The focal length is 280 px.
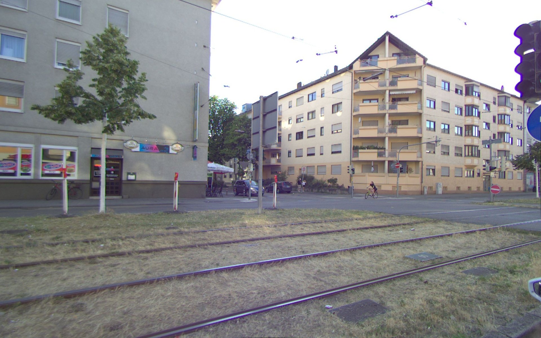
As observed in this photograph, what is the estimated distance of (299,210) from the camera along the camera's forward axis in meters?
10.6

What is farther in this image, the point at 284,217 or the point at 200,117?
the point at 200,117

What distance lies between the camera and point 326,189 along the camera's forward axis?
113 ft

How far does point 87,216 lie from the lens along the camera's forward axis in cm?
781

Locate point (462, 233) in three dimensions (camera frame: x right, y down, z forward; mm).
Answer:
(5019, 1597, 7325)

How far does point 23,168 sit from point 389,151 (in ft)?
109

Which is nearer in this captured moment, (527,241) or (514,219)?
(527,241)

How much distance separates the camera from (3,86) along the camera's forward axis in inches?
587

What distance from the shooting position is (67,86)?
7.02 meters

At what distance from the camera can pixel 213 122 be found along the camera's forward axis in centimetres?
5678

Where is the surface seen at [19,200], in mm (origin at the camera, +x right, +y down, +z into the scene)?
(-11937, 1340, 13100)

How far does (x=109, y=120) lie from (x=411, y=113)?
35174 millimetres

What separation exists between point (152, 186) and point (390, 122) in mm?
27812

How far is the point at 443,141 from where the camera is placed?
37.2 meters

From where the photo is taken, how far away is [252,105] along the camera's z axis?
37.7 ft

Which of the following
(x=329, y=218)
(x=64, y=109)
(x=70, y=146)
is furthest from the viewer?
(x=70, y=146)

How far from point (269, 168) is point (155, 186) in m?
35.4

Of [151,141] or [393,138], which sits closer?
[151,141]

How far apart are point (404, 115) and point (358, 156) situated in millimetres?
7934

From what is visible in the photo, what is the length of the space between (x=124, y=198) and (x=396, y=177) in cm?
2912

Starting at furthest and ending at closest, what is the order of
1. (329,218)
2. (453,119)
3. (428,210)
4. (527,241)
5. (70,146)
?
(453,119) → (70,146) → (428,210) → (329,218) → (527,241)

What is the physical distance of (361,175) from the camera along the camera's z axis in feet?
113

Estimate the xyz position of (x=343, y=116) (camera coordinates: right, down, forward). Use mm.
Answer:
(9535, -7129, 37436)
